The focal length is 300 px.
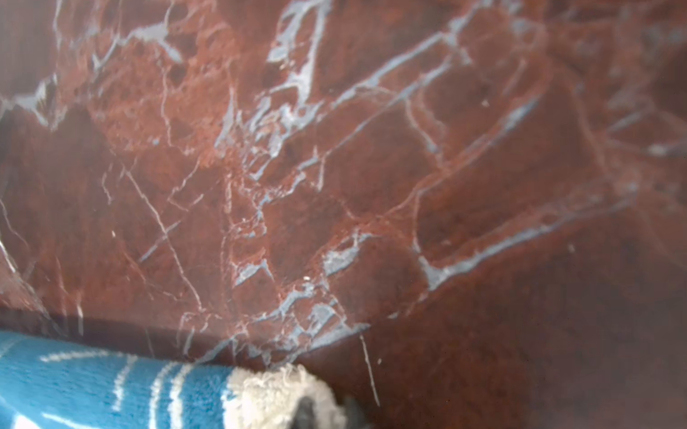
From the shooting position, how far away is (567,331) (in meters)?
0.076

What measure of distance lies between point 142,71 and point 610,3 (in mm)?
146

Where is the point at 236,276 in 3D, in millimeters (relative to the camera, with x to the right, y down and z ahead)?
(-39, 21, 107)

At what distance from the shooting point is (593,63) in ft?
0.245

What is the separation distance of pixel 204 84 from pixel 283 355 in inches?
3.73

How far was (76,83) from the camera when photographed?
134 millimetres

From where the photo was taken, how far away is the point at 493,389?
0.267 ft

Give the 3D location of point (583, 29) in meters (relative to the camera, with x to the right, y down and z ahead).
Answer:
(0.054, -0.039, 0.075)

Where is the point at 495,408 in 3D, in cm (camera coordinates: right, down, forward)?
(4.1, 4.9, 8.1)

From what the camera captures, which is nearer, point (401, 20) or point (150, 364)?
point (401, 20)

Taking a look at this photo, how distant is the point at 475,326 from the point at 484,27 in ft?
0.236

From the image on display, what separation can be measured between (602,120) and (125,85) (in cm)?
15.9

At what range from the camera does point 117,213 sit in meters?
0.127

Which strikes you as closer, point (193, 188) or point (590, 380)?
point (590, 380)

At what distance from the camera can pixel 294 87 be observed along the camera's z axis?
99 mm

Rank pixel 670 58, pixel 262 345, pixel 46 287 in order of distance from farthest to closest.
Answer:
pixel 46 287, pixel 262 345, pixel 670 58

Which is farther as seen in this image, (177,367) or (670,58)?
(177,367)

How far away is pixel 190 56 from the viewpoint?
11.3cm

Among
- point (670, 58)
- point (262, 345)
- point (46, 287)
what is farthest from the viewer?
point (46, 287)

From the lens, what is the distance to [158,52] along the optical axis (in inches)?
4.63

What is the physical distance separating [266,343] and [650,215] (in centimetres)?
10.9

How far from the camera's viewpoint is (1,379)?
4.97 inches

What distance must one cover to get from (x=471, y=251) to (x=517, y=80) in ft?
0.134
